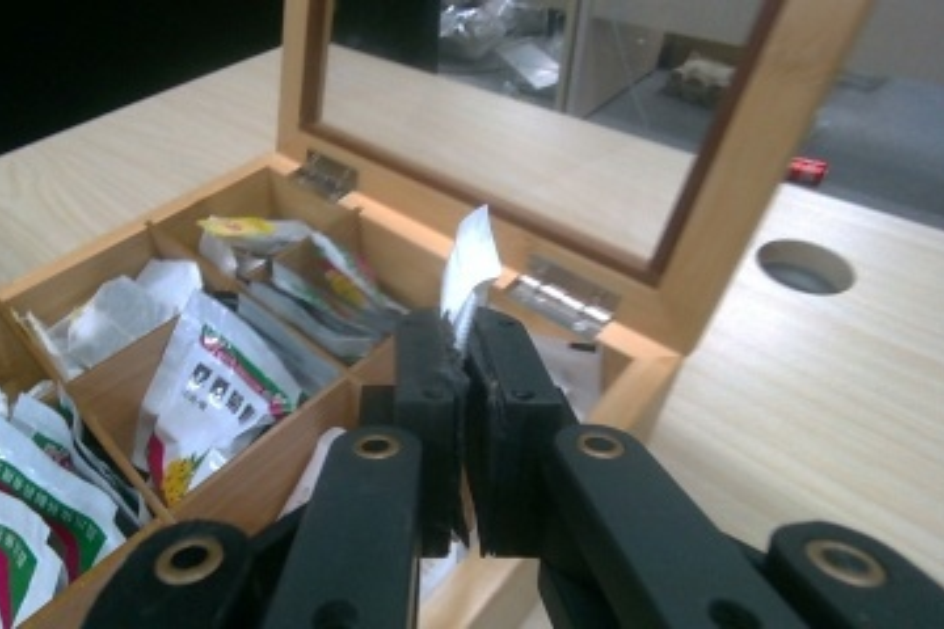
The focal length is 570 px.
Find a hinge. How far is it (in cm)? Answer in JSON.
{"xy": [549, 289], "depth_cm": 21.6}
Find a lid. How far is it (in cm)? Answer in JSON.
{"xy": [628, 208], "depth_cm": 20.2}
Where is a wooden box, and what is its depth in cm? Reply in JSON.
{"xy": [449, 150], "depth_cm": 24.8}
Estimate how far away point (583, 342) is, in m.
0.200
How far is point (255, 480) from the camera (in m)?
0.178
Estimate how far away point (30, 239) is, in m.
0.390
